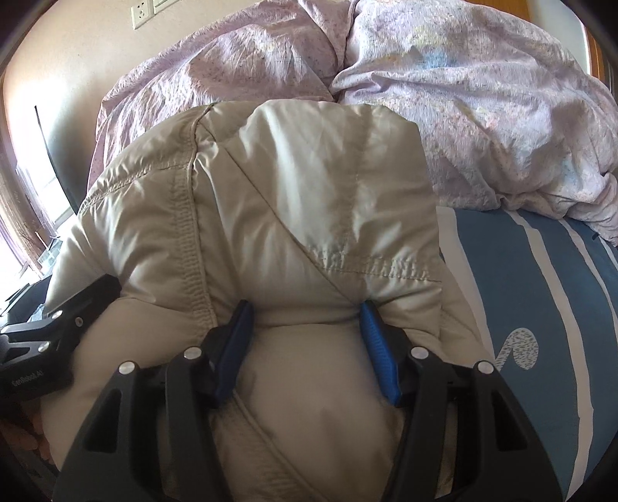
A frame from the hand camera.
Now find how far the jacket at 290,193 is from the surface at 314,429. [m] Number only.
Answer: 0.099
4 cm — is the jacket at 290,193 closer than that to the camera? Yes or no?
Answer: No
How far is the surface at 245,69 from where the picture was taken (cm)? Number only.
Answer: 29.1
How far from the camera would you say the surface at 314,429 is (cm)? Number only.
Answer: 7.1
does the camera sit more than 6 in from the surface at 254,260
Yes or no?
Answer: No
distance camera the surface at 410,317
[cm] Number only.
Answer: 9.6
